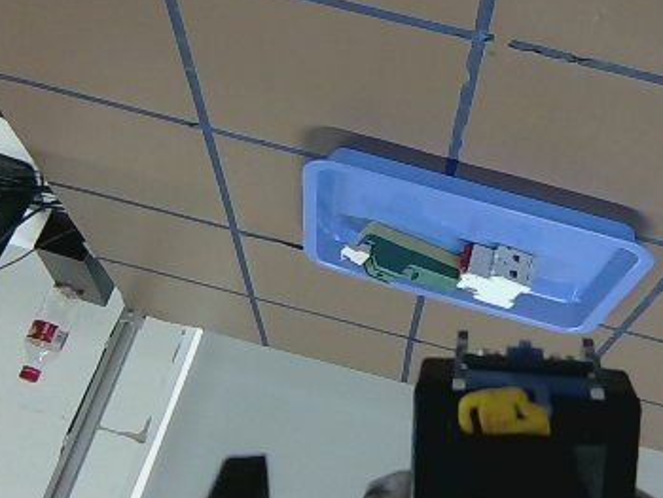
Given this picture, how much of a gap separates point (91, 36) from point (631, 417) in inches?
26.89

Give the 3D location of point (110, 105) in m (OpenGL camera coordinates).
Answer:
(-0.213, 0.141, -0.868)

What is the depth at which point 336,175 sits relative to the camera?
0.861 metres

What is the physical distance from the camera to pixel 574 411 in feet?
0.550

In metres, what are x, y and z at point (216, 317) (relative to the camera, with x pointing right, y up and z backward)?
(-0.180, -0.106, -1.436)

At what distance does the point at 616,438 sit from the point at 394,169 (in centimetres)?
64.5

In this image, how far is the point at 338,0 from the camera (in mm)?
614

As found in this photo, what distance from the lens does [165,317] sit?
4.994 feet

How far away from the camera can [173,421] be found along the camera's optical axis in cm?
232.0

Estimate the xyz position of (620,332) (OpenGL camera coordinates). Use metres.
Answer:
(0.342, -0.100, -1.024)

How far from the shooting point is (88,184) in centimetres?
107.6

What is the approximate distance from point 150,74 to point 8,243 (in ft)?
2.144

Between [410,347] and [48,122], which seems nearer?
[48,122]

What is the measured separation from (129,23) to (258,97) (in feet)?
0.402

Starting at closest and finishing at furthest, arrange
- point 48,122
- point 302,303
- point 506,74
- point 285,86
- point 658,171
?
point 506,74, point 658,171, point 285,86, point 48,122, point 302,303

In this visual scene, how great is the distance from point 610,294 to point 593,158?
0.733 feet

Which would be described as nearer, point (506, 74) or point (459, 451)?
point (459, 451)

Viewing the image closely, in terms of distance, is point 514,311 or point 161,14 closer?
point 161,14

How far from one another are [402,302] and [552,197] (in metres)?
0.393

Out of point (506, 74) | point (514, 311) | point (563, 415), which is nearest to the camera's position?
point (563, 415)

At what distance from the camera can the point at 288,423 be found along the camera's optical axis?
226.9 cm

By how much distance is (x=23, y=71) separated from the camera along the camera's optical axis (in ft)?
2.799

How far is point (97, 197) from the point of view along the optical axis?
111.0cm
